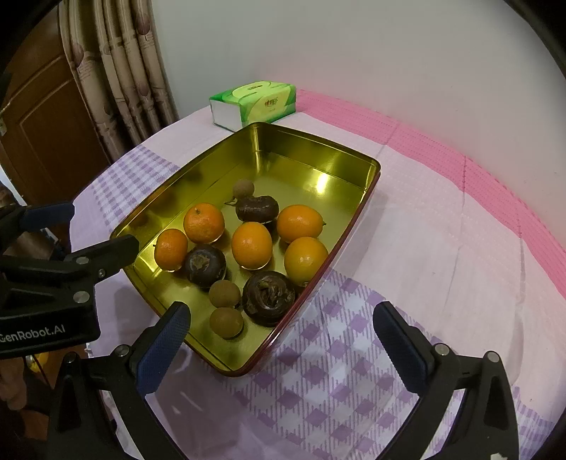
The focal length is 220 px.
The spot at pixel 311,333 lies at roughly 16 centimetres from the camera.
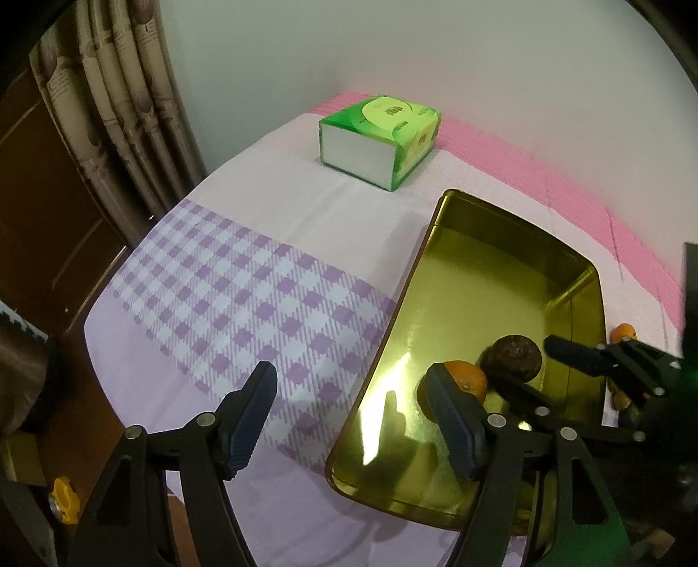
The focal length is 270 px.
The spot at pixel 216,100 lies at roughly 57 centimetres from the camera.
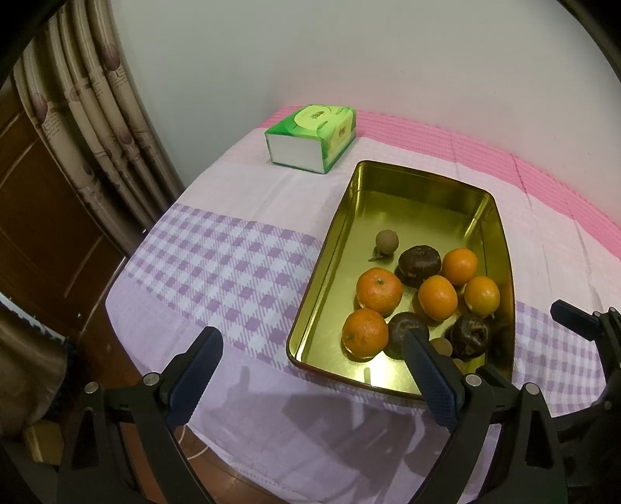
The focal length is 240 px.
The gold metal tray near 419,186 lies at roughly 26 centimetres from the camera.
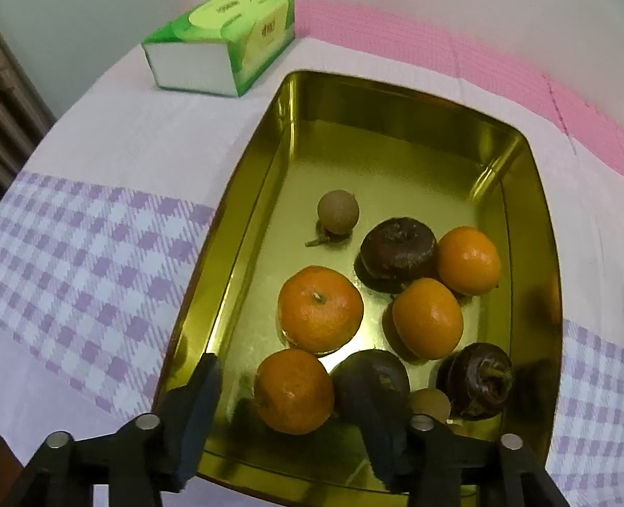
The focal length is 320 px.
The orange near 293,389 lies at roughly 12 centimetres from the camera.
